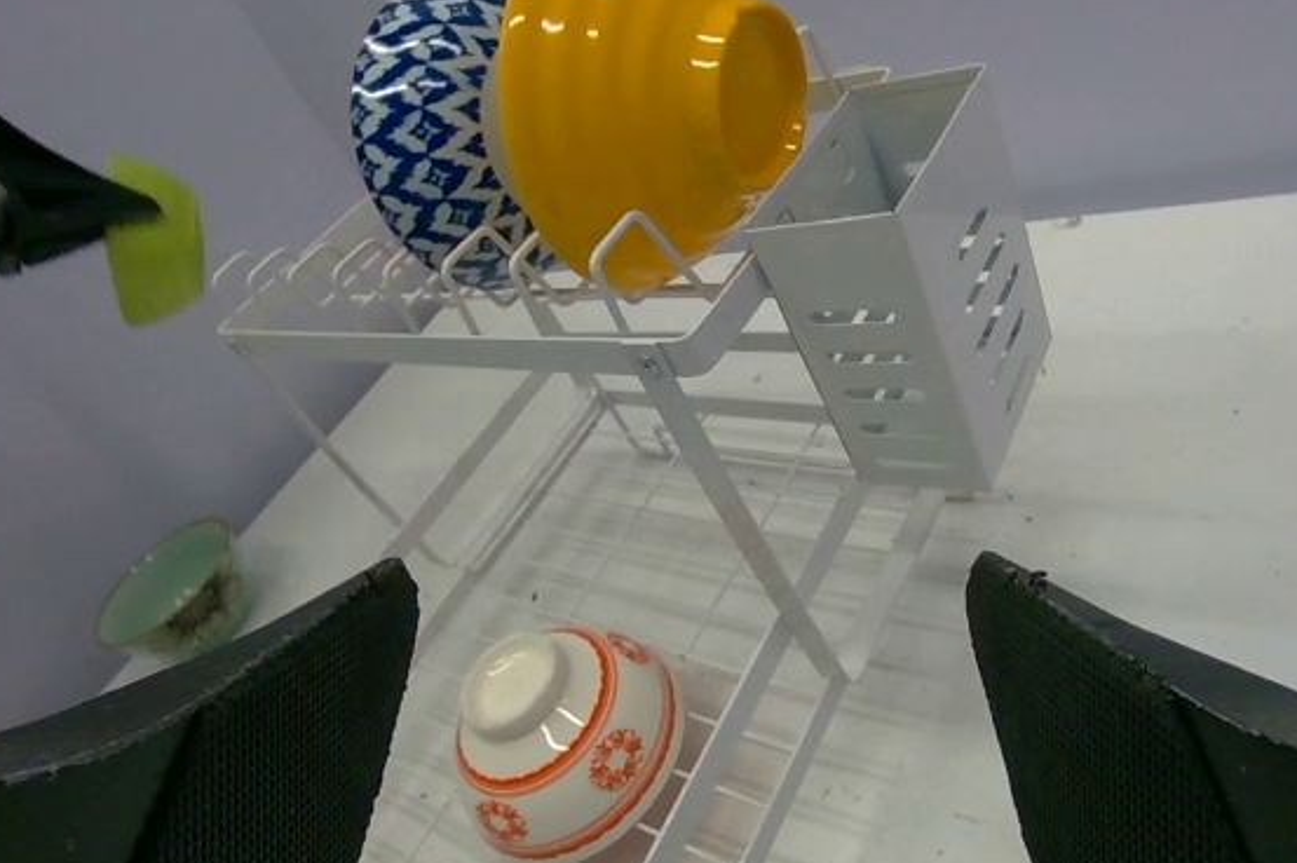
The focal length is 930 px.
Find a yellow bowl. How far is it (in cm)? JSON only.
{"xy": [653, 78], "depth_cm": 25.1}
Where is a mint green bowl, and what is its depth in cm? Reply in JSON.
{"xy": [179, 603], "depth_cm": 70.8}
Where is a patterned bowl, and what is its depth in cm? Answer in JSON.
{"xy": [571, 711], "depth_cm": 38.5}
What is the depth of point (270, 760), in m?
0.10
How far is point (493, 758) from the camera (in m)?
0.38
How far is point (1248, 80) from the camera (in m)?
0.56
